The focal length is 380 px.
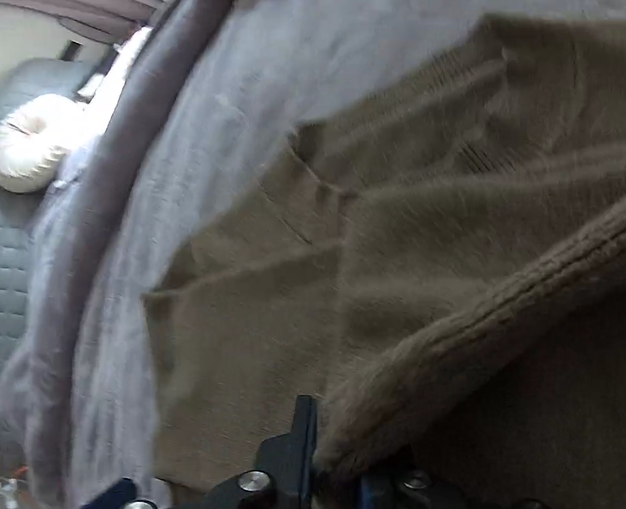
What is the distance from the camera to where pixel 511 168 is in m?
0.112

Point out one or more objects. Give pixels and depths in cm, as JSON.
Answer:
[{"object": "ribbed sleeve cuff", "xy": [543, 293], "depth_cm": 7.5}, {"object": "white round pillow", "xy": [31, 151], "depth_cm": 95.8}]

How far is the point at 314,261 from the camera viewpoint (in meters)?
0.172

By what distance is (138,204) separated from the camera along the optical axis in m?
0.408

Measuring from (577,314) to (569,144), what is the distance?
5.4 cm

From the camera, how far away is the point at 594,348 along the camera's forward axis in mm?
80

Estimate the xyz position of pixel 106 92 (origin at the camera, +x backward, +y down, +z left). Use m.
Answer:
(-0.969, -0.517, 0.625)

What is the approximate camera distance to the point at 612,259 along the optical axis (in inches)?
2.82

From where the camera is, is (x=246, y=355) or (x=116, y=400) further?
(x=116, y=400)

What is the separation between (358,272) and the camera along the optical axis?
146 mm

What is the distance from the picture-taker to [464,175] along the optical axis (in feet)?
0.411

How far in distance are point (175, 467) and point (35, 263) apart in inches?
40.63

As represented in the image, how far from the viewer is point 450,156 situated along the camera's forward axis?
13.2 cm

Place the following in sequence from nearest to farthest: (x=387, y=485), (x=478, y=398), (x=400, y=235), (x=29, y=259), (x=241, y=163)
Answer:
1. (x=387, y=485)
2. (x=478, y=398)
3. (x=400, y=235)
4. (x=241, y=163)
5. (x=29, y=259)

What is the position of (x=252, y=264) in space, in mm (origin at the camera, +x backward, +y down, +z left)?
(-203, 5, 33)

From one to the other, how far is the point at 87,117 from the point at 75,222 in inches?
32.04

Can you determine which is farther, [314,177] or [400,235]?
[314,177]

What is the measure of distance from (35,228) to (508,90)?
129.5cm
